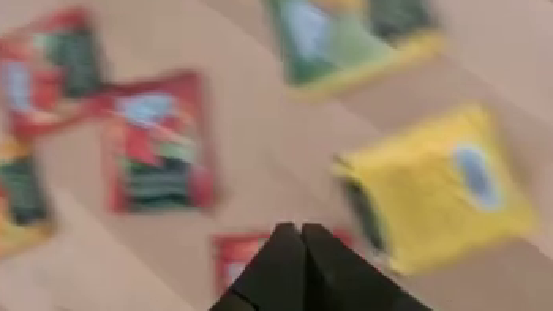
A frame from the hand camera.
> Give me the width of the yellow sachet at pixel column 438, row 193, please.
76 mm
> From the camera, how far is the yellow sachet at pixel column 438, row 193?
247 mm
